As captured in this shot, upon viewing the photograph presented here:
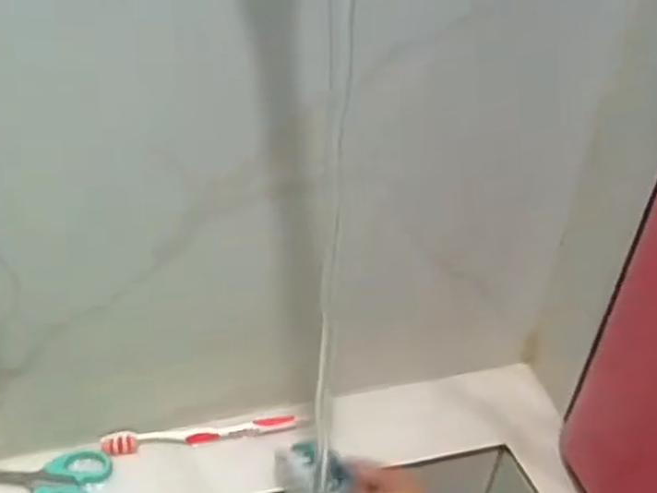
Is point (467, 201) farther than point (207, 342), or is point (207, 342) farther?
point (207, 342)

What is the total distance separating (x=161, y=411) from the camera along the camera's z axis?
0.665 meters

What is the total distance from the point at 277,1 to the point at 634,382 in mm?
353

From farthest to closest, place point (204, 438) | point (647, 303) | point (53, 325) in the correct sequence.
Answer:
point (204, 438)
point (53, 325)
point (647, 303)

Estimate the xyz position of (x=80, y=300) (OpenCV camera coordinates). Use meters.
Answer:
(-0.185, 0.040, 0.539)

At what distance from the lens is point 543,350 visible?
69.5 cm

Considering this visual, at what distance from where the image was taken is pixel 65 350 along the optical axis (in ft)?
1.860

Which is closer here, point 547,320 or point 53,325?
point 53,325

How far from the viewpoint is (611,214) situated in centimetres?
59.5

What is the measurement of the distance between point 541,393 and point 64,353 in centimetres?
43.5

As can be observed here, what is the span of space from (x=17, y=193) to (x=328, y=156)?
0.715 ft

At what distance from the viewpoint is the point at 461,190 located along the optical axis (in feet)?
1.958

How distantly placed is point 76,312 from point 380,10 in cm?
31.2

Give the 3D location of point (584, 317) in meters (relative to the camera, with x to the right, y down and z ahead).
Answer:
(0.222, 0.061, 0.644)

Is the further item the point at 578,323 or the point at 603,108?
the point at 578,323

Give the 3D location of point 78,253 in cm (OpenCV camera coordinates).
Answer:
(-18.0, 0.5, 52.0)

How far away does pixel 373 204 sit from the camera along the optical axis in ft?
1.904

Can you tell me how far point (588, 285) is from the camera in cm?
63.4

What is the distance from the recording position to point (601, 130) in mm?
580

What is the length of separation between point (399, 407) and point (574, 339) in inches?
6.58

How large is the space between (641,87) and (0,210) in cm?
46.0

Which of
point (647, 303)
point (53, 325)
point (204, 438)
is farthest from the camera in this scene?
point (204, 438)

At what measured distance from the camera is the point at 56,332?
0.555m
